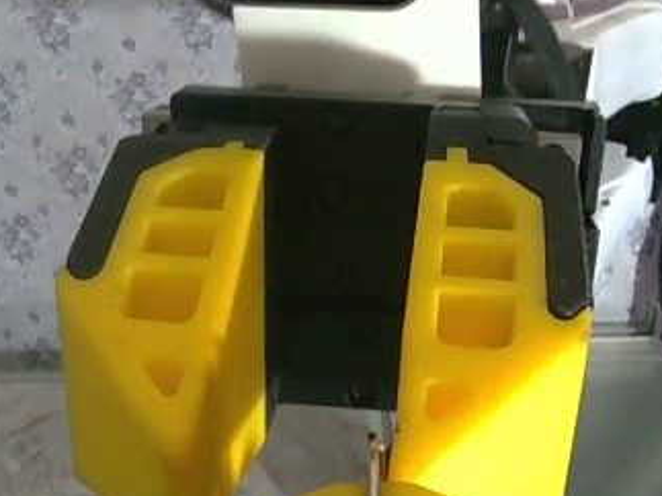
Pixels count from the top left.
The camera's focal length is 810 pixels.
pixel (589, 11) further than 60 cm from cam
No.
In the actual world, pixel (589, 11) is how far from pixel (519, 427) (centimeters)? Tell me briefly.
roughly 36.2 cm
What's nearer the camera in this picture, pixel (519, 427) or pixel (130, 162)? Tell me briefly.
Pixel (519, 427) is in front.
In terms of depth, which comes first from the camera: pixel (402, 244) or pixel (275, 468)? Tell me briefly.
Pixel (402, 244).
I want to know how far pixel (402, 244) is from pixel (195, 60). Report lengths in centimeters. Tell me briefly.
The distance is about 54.1 cm.
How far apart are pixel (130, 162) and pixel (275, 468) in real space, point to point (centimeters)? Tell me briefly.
Roughly 50.9 cm.
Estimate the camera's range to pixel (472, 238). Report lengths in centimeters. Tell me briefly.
12.2 cm or so.
